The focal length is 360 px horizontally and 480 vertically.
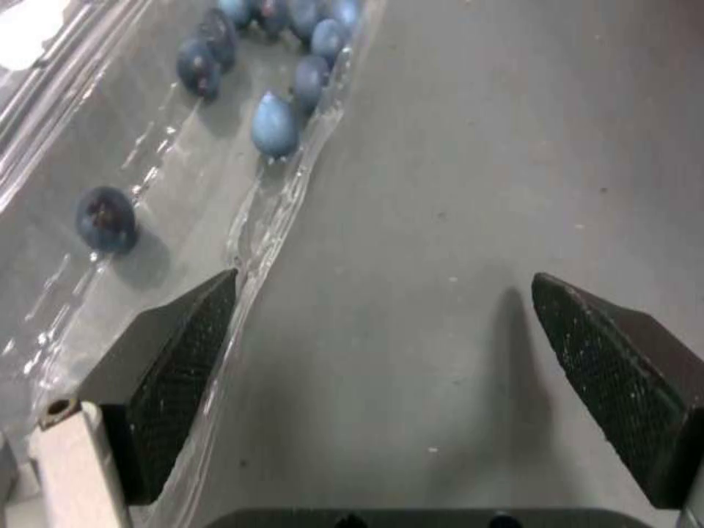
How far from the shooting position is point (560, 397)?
0.372 ft

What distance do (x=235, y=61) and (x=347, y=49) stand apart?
58 mm

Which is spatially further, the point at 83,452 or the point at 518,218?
the point at 518,218

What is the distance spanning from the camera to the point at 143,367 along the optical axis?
0.246 feet

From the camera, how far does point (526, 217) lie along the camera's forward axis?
0.458ft

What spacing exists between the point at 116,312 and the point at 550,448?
155 millimetres

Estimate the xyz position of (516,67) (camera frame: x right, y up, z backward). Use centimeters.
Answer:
(8.1, 7.4, -17.3)

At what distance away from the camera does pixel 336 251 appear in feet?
0.455

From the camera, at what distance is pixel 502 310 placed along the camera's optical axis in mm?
125

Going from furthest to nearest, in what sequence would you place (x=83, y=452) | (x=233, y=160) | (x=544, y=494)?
(x=233, y=160)
(x=544, y=494)
(x=83, y=452)

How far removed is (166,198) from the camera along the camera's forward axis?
15.4 centimetres

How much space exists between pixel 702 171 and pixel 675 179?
0.040 feet

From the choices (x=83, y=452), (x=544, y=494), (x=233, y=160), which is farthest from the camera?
(x=233, y=160)

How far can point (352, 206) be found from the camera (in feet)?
0.481

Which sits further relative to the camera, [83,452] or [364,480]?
[364,480]

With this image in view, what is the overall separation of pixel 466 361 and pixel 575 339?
3.3 centimetres

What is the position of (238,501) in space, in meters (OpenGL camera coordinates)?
(-0.034, -0.053, -0.107)

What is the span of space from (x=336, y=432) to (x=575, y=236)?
0.345 feet

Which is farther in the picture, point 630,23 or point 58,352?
point 630,23

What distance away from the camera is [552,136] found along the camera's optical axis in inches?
6.11

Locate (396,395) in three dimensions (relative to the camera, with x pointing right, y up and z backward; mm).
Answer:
(14, -31, -116)

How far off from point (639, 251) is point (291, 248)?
0.431 ft

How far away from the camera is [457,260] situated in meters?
0.134
